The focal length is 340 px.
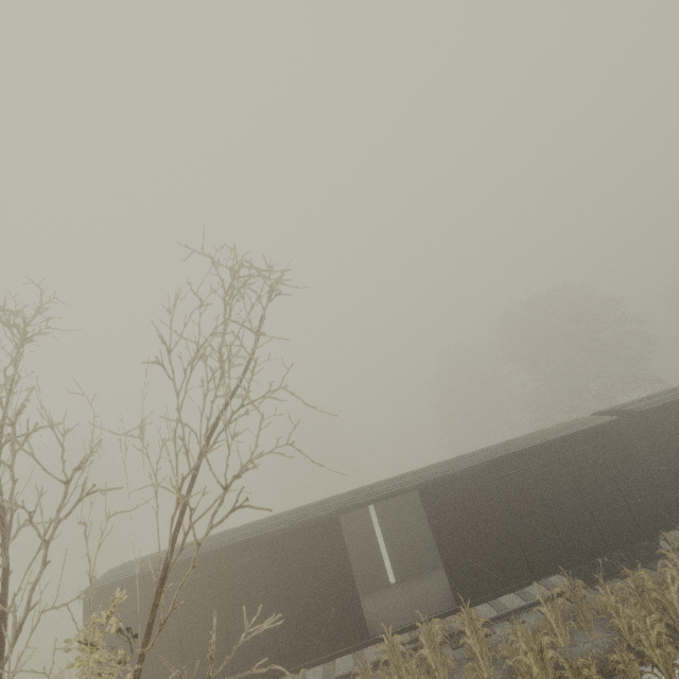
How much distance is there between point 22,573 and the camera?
29.4 metres

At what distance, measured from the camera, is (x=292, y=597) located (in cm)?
1022

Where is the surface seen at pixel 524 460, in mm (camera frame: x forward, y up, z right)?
(11734, -4199, 6399)

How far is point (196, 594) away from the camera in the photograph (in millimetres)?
10219

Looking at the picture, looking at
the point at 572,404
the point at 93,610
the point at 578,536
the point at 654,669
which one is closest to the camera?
the point at 654,669

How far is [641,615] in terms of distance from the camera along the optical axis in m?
8.56

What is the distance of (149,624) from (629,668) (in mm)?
10645

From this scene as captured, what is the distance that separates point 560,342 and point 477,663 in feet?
111

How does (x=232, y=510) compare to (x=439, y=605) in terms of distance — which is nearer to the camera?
(x=232, y=510)

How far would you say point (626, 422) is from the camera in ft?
43.2

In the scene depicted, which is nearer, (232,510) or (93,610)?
(232,510)

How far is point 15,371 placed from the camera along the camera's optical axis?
5496 millimetres

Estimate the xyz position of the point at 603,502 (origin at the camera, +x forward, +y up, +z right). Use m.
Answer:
(11.34, -5.44, 8.80)

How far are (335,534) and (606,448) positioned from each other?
9858 mm

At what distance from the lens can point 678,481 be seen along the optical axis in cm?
1180

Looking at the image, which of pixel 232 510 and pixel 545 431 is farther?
pixel 545 431

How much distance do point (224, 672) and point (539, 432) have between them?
13.0m

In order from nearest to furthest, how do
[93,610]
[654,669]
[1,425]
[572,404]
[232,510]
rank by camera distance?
1. [232,510]
2. [1,425]
3. [654,669]
4. [93,610]
5. [572,404]
